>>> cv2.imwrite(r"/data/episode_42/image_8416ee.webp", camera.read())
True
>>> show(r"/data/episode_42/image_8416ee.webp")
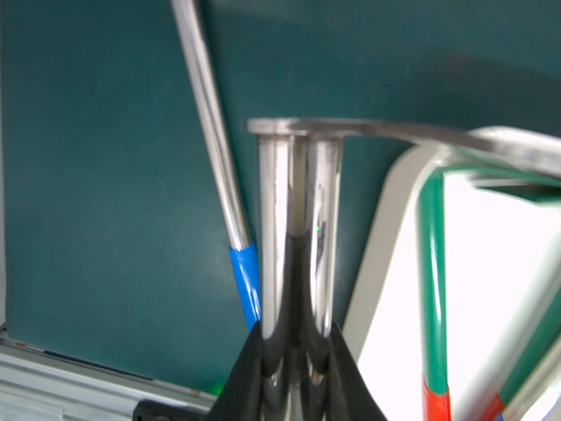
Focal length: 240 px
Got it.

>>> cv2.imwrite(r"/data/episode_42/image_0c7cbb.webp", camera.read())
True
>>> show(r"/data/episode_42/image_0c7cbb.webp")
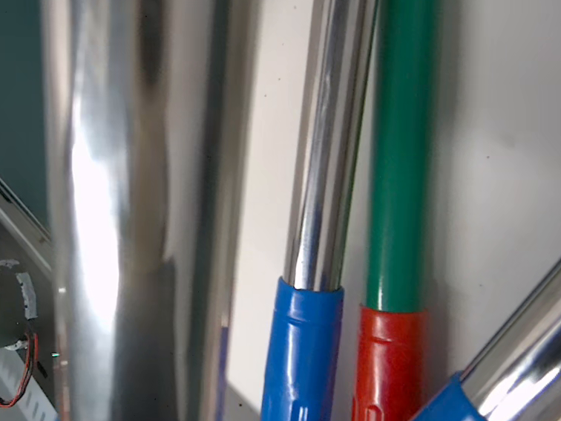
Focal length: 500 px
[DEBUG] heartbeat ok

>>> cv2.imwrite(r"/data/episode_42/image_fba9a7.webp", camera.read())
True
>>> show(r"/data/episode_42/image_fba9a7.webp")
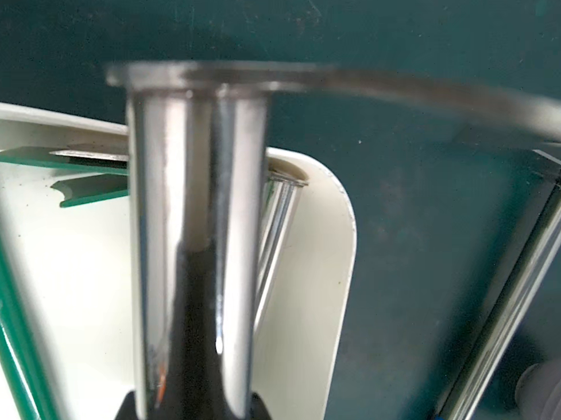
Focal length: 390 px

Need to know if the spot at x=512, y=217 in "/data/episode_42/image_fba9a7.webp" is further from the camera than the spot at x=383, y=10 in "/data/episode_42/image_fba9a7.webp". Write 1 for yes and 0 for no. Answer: 1
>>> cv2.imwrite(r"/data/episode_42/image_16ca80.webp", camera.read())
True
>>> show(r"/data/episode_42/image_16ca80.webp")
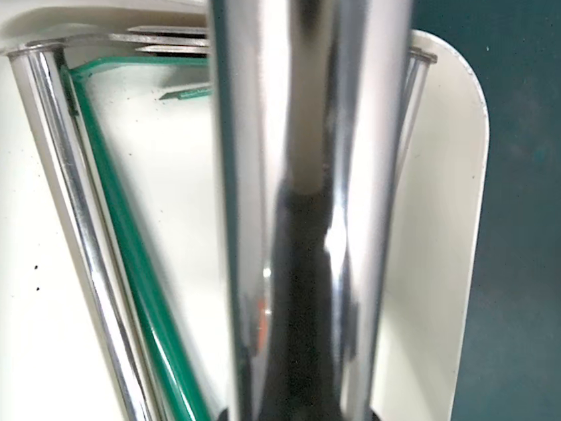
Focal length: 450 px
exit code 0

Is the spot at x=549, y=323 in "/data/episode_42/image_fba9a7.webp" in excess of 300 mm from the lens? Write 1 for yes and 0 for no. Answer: 1
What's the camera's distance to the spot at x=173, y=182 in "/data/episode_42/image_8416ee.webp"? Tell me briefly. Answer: About 243 mm.
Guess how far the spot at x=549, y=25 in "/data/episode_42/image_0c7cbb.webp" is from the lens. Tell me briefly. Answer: About 207 mm from the camera.
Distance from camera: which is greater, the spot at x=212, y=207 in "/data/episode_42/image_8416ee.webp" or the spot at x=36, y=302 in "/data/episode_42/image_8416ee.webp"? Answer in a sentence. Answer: The spot at x=36, y=302 in "/data/episode_42/image_8416ee.webp" is further away.
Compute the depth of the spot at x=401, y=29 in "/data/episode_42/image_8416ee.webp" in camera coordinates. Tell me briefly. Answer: 192 mm, roughly.
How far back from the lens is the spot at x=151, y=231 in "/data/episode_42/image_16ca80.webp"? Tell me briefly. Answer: Looks like 261 mm.
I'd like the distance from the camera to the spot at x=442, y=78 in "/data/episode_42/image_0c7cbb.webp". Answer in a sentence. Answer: That's 222 mm.
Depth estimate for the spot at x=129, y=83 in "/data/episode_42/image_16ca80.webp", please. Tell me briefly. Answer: Roughly 245 mm.
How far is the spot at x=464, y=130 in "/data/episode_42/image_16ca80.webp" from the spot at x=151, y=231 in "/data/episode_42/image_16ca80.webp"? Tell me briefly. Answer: Close to 182 mm.
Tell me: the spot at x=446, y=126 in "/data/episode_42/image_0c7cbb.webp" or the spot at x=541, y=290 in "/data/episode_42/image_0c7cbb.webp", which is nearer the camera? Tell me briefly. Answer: Should be the spot at x=541, y=290 in "/data/episode_42/image_0c7cbb.webp".
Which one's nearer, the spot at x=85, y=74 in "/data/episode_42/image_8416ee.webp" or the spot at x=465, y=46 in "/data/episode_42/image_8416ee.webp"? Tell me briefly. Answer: Looks like the spot at x=465, y=46 in "/data/episode_42/image_8416ee.webp".
